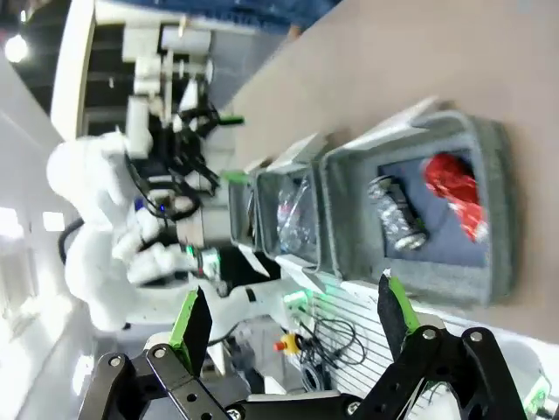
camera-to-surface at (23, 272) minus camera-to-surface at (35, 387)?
15.4 inches
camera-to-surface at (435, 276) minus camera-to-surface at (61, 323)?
-109.3 inches
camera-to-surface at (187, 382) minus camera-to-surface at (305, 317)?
-37.7 inches
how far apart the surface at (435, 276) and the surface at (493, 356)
15.1 inches
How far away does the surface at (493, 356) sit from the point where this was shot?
3.0 inches
